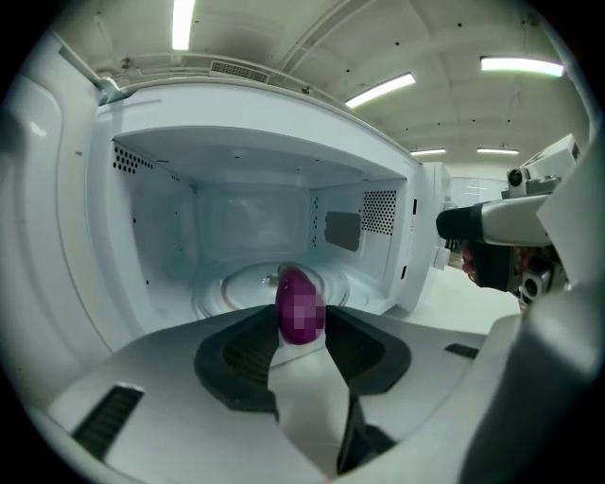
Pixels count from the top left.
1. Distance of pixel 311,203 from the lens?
From where the picture was taken, pixel 311,203 is about 385 millimetres away.
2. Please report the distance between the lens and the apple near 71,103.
I can't spot any apple.
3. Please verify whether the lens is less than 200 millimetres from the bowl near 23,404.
I don't see a bowl.
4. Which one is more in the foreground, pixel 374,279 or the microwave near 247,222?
The nearer to the camera, of pixel 374,279 and the microwave near 247,222, is pixel 374,279.
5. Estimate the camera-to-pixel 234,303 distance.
Measured from the camera, pixel 234,303 is 181 millimetres away.
